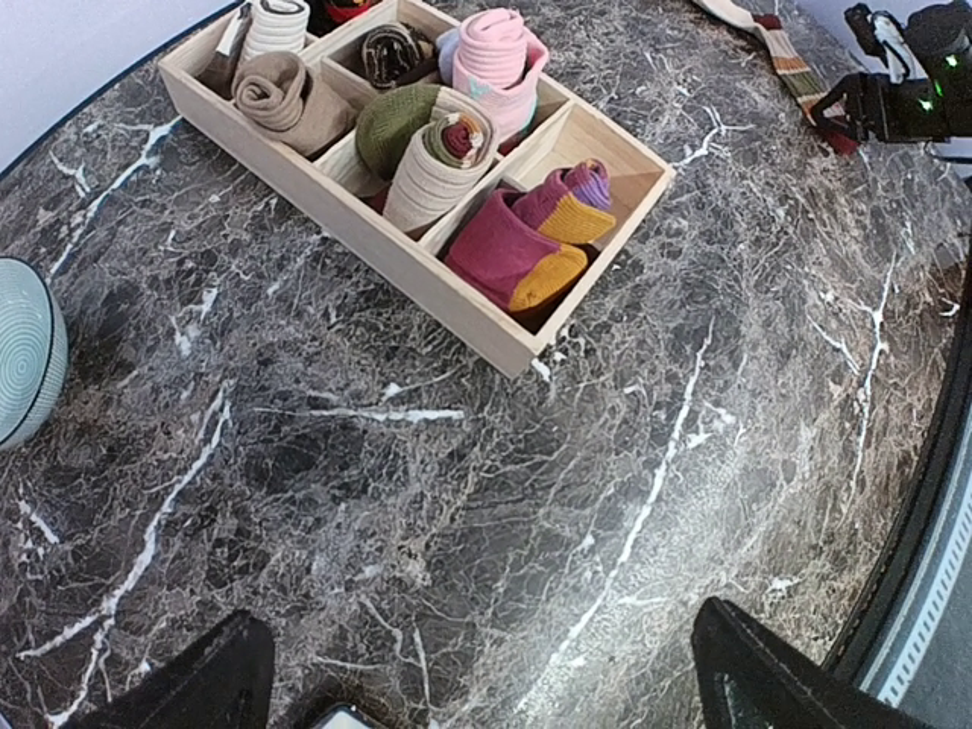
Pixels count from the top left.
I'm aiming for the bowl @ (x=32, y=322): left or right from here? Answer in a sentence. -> To grasp the bowl @ (x=32, y=322), the jaws have to slide left.
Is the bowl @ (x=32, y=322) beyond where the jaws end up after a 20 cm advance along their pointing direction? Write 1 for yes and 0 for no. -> 0
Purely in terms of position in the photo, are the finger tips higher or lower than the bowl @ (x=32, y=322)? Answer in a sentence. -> The finger tips are lower in the photo.
